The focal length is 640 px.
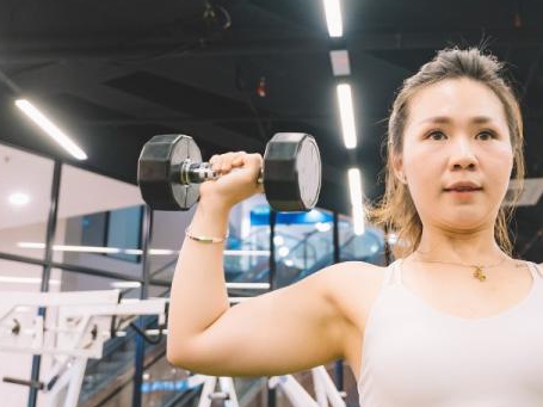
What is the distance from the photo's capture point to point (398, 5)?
6300 millimetres

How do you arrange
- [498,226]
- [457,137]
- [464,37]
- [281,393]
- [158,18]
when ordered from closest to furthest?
[457,137]
[498,226]
[464,37]
[158,18]
[281,393]

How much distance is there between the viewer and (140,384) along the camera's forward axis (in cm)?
698

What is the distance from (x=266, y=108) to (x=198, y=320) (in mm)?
6579

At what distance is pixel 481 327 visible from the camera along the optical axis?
2.64 ft

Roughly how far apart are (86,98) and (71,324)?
3.25m

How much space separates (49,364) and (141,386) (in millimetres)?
917

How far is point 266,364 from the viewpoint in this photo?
36.7 inches

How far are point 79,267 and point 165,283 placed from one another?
932 millimetres

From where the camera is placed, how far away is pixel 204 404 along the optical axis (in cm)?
479

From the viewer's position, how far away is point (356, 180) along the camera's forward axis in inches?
274

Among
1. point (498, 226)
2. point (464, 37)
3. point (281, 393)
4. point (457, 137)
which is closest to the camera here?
point (457, 137)

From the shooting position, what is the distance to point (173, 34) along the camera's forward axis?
550 centimetres

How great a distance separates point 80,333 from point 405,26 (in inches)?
125

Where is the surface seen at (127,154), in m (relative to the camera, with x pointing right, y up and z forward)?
(-1.64, 0.57, 7.83)

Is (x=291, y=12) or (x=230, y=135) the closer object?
(x=291, y=12)

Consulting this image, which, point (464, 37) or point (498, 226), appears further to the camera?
point (464, 37)

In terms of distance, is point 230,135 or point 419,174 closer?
point 419,174

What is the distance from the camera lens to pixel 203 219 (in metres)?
0.98

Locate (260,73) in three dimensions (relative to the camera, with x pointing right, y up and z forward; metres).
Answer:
(-0.09, 1.35, 6.76)

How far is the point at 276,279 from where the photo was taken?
8230mm

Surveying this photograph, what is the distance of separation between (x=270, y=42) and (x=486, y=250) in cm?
448

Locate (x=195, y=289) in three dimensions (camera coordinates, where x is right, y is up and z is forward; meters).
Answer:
(-0.10, -0.12, 0.94)
